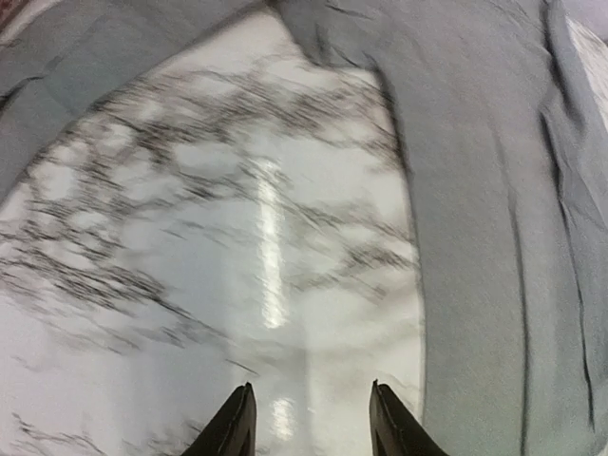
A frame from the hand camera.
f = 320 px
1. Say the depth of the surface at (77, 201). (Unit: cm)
14.7 centimeters.
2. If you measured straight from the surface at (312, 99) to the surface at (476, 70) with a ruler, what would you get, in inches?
6.4 inches.
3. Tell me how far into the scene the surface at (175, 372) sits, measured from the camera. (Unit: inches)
5.8 inches.
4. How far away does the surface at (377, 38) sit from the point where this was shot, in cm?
20.9 centimeters.
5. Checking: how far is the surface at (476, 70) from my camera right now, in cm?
23.0 centimeters.
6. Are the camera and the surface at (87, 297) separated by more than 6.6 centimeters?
Yes.
